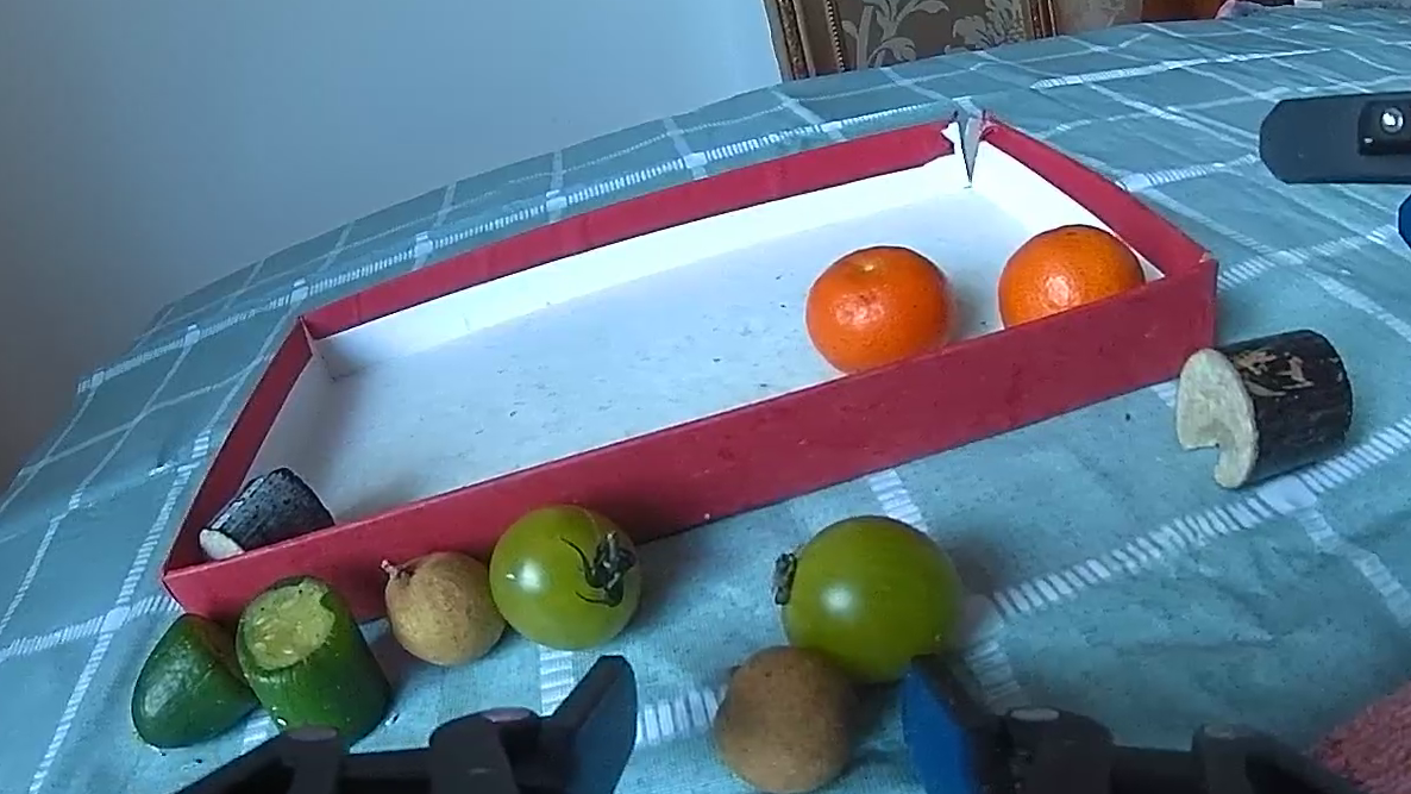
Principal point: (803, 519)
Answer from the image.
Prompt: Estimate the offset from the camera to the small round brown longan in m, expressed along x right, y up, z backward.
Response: (0.003, -0.045, -0.151)

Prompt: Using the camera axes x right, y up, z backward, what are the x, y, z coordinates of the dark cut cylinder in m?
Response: (0.113, 0.011, -0.179)

